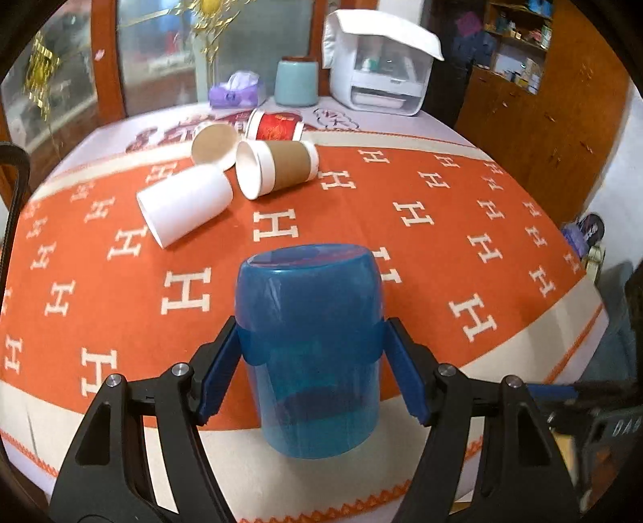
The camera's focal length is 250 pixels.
Which of these two is further from the camera: point 139,305, point 346,209? Answer in a sentence.
=> Given point 139,305 and point 346,209, the farther one from the lens is point 346,209.
Need to know the nearer one: point 424,315 or point 355,348. Answer in a sentence.
=> Measured from the camera, the closer of point 424,315 and point 355,348 is point 355,348.
how far between the orange tablecloth @ 403,257 and point 203,381
Answer in a sentence. Not visible? Then just say N/A.
=> The 3D distance between the orange tablecloth @ 403,257 and point 203,381 comes to 8.7 in.
Between point 218,397 and the teal canister, which is at greater depth? Answer in a sentence. Not visible? Then just say N/A.
=> Checking point 218,397 against the teal canister, the farther from the camera turns out to be the teal canister.
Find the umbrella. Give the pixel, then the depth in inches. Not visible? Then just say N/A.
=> N/A
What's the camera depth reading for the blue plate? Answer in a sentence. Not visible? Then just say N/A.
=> N/A
